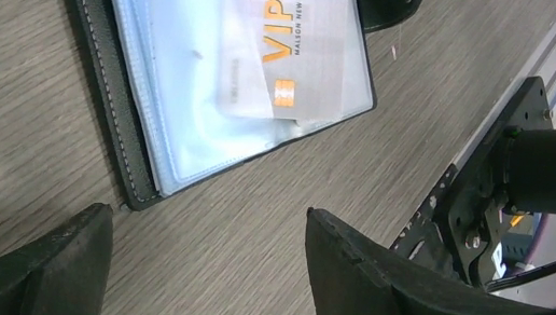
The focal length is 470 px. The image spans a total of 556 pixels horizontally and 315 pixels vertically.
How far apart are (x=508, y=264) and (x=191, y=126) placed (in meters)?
0.338

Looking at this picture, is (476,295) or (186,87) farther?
(186,87)

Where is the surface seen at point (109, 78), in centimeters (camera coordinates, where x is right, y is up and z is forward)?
(-5.9, 2.8, 15.6)

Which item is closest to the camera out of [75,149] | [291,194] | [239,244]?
[75,149]

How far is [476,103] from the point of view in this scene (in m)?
0.370

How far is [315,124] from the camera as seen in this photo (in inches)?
8.83

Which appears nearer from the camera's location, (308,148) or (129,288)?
(129,288)

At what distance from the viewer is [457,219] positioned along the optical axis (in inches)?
13.03

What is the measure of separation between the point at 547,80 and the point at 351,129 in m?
0.307

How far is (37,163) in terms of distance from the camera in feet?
0.468

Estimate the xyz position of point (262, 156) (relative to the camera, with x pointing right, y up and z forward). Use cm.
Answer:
(-0.8, 0.0, 21.5)

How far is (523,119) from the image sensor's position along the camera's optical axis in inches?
16.11

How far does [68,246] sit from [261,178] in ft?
0.397

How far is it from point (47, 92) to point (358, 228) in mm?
181

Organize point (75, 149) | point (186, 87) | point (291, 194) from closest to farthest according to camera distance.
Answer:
1. point (75, 149)
2. point (186, 87)
3. point (291, 194)

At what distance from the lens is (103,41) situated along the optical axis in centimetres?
15.5

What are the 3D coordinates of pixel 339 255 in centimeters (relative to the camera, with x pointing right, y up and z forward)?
(1.4, -2.3, 11.0)

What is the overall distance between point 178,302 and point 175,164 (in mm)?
57

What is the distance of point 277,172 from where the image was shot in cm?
22.1

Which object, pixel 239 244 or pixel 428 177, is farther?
pixel 428 177

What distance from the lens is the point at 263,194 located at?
21.5 centimetres

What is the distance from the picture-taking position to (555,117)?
472mm
